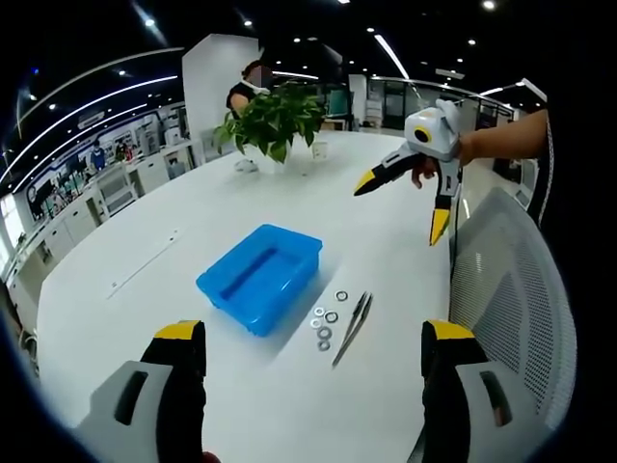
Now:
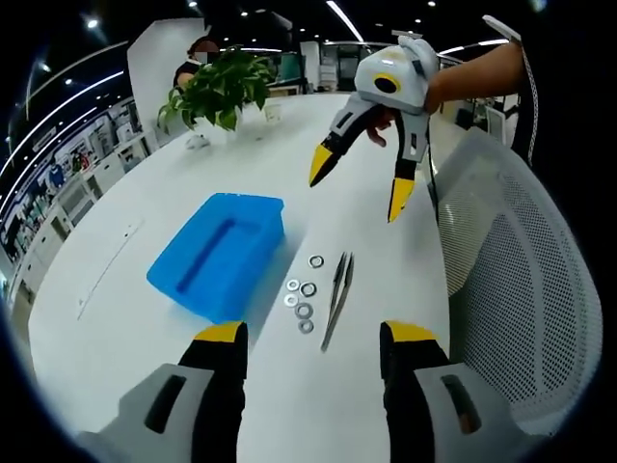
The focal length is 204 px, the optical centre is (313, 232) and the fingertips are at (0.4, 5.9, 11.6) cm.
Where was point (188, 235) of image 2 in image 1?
[237, 255]
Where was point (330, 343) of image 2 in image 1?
[340, 362]
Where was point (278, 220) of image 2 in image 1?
[315, 257]
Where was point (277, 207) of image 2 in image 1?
[316, 247]
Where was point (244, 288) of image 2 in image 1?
[280, 308]
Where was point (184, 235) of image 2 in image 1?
[233, 254]
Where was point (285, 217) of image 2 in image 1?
[322, 256]
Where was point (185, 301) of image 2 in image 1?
[228, 308]
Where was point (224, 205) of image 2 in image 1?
[270, 236]
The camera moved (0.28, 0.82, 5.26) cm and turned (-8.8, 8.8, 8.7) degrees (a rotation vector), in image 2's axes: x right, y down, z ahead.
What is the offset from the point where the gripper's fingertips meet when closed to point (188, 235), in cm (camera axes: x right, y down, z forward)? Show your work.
Match in image 1: (237, 255)
Lens distortion: too large to triangulate
Depth by eye ≈ 23.8 cm
Right of the camera ≈ -16.8 cm
Down from the camera ≈ 0.4 cm
Offset = (right, down, depth) - fingertips = (-16.8, 0.4, 23.8) - (0.4, 5.9, 11.6) = (-17.2, -5.5, 12.2) cm
Between the fingers? no
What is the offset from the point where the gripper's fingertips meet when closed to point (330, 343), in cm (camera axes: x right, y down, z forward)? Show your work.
Match in image 1: (340, 362)
Lens distortion: too large to triangulate
Depth by eye ≈ 17.6 cm
Right of the camera ≈ 1.7 cm
Down from the camera ≈ 10.7 cm
Offset = (right, down, depth) - fingertips = (1.7, 10.7, 17.6) - (0.4, 5.9, 11.6) = (1.3, 4.8, 6.0) cm
Between the fingers? no
